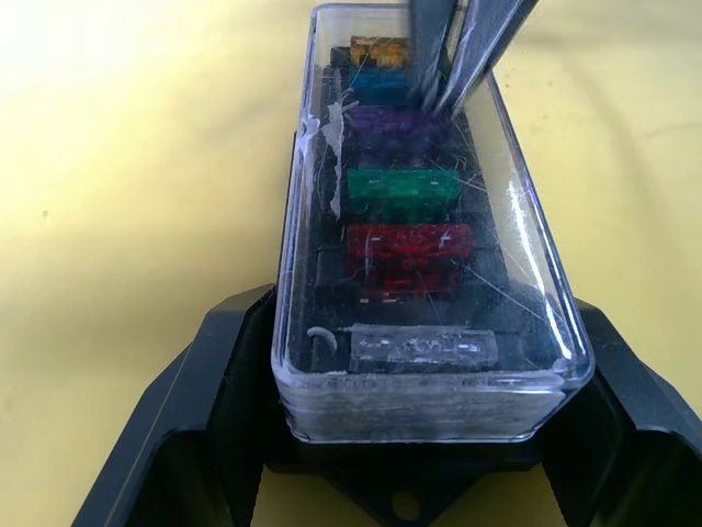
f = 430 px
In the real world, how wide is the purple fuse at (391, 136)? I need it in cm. Roughly 2.0 cm.
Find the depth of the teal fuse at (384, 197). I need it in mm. Roughly 82 mm.
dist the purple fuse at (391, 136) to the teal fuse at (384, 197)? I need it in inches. Roughly 0.7 in.
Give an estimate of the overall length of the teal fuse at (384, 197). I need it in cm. Roughly 2.1 cm.
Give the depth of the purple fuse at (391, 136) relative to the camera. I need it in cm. Roughly 9.2 cm.
